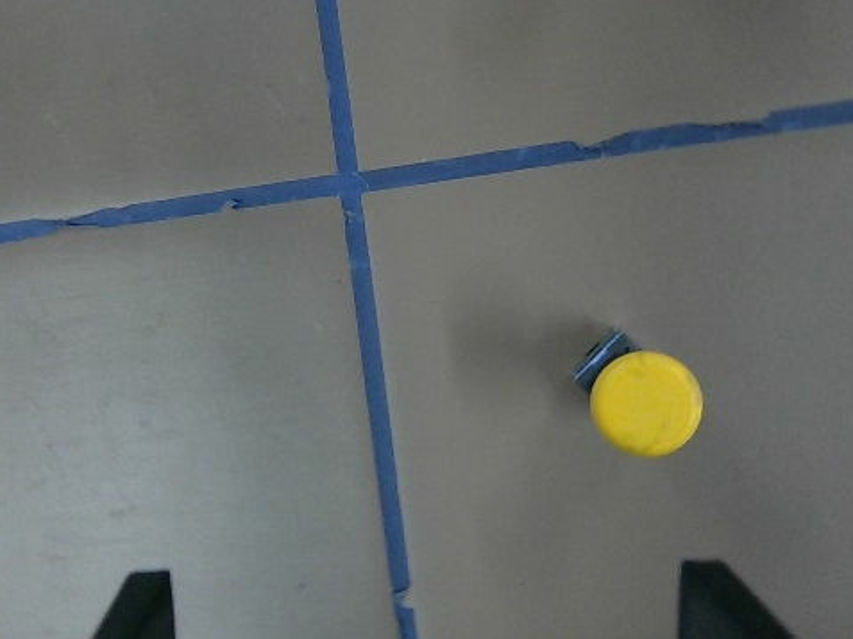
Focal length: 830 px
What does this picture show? A round yellow-topped object with a small dark part beside it sits on a grey surface marked with crossing strips of blue tape, with dark gripper tips at the bottom edge.
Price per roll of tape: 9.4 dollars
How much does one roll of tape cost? One roll of tape costs 9.4 dollars.
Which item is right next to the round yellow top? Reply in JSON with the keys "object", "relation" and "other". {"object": "small dark metallic piece", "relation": "next to", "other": "round yellow top"}
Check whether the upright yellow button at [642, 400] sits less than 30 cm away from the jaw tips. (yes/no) Yes
